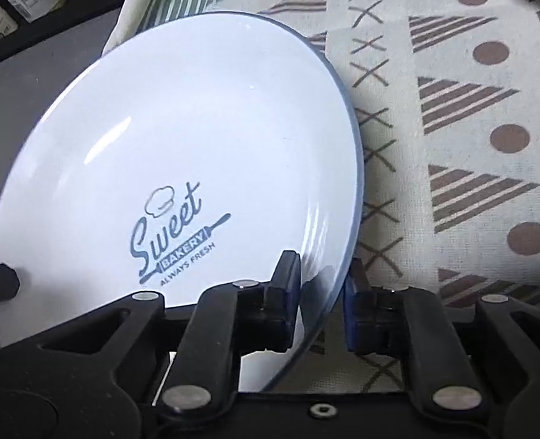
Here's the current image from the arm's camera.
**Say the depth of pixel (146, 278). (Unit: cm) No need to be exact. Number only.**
20

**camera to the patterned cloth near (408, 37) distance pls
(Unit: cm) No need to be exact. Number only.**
21

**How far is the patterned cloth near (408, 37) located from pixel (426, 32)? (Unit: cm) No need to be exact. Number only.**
1

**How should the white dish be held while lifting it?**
Grip the rim gently and keep it steady.

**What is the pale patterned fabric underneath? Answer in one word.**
Plate

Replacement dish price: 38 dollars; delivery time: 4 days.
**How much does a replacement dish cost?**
38 dollars

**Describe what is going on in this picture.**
A black two-fingered gripper has one finger on each side of the rim of a white plate with a blue edge. The plate has a printed bakery logo, and beneath it is a pale fabric with brown stripes, dots and zigzag marks. Part of a green striped item and a dark surface show near the top left.

